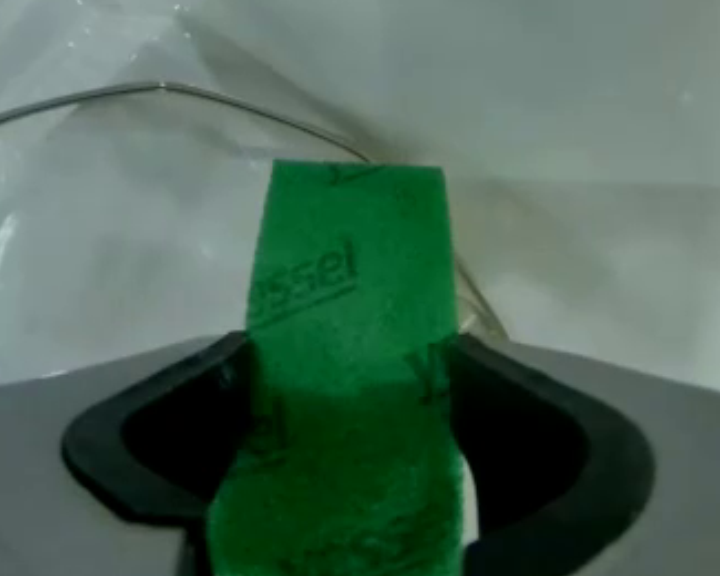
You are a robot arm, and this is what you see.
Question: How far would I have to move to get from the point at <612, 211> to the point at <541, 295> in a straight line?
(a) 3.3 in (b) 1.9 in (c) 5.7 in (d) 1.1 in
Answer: (b)

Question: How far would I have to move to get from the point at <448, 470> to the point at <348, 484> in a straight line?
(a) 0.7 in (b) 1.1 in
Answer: (b)

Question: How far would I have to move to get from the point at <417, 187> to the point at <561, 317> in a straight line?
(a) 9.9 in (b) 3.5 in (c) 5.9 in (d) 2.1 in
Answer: (b)

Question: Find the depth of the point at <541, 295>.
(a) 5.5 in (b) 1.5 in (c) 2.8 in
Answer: (a)

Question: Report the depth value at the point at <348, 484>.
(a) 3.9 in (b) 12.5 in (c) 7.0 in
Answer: (a)

